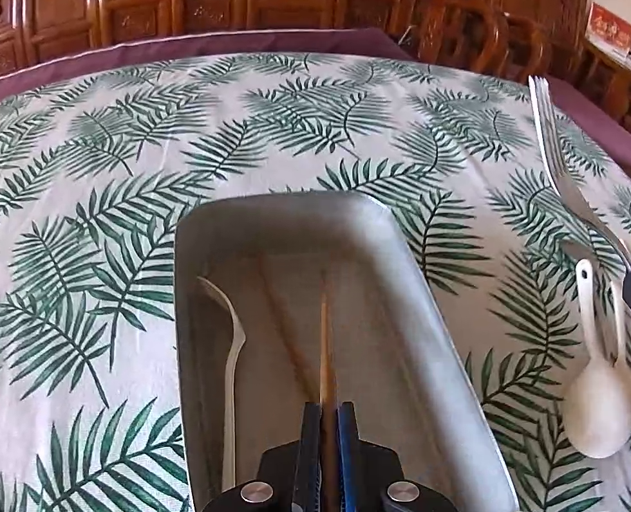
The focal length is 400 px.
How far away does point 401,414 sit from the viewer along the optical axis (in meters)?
0.20

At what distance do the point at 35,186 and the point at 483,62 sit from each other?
812mm

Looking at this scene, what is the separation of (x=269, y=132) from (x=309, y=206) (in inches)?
7.06

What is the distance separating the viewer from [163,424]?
18.0cm

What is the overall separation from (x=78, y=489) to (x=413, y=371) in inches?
7.69

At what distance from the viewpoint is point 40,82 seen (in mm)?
768

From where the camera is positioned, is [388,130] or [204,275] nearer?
[204,275]

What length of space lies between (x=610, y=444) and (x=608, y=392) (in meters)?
0.04

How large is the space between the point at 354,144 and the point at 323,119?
0.06 m

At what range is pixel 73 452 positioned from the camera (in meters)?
0.16

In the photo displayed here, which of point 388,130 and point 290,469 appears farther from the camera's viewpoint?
point 388,130

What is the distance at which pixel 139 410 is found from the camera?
184 mm

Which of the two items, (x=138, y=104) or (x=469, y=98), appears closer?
(x=138, y=104)

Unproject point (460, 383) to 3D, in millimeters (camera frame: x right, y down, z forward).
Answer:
(65, 55, 161)

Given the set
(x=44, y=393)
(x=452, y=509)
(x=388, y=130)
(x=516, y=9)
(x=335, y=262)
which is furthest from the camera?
(x=516, y=9)

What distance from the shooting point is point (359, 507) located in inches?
2.79

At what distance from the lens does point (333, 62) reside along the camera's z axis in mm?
551

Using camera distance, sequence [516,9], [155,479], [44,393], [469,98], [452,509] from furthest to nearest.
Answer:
[516,9] → [469,98] → [44,393] → [155,479] → [452,509]

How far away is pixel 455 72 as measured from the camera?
0.62m

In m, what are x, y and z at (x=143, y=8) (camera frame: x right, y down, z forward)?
(-0.504, -0.758, 0.930)

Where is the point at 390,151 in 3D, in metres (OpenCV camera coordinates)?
(0.073, -0.106, 0.381)

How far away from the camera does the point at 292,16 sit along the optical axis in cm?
105.1

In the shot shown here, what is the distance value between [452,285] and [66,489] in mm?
275
